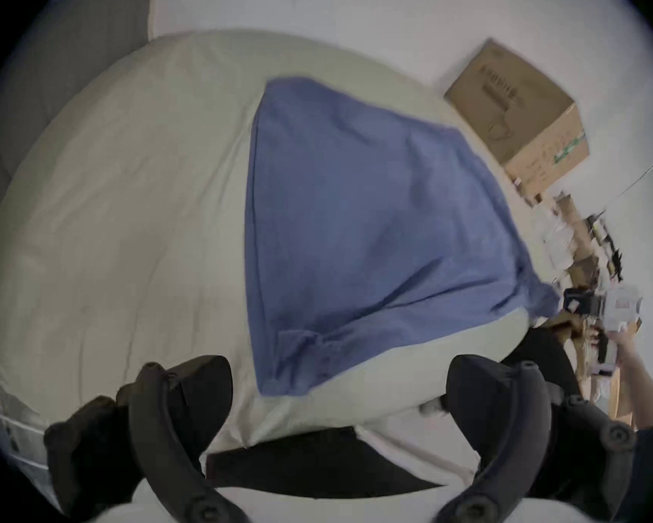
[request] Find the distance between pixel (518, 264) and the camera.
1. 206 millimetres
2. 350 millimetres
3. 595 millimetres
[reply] 2
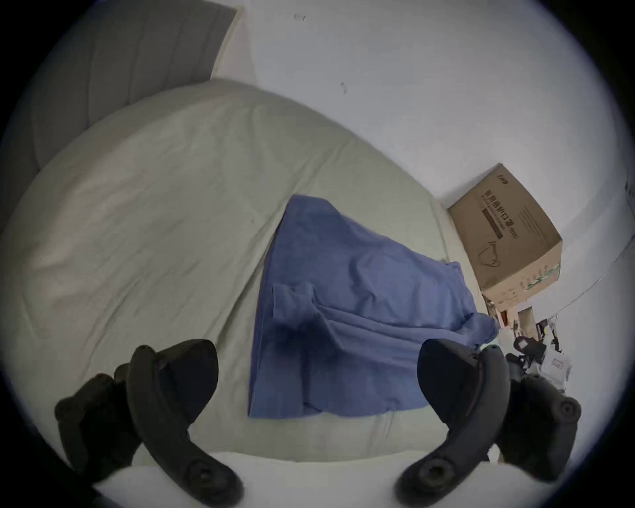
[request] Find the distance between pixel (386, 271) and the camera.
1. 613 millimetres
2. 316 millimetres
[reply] 2
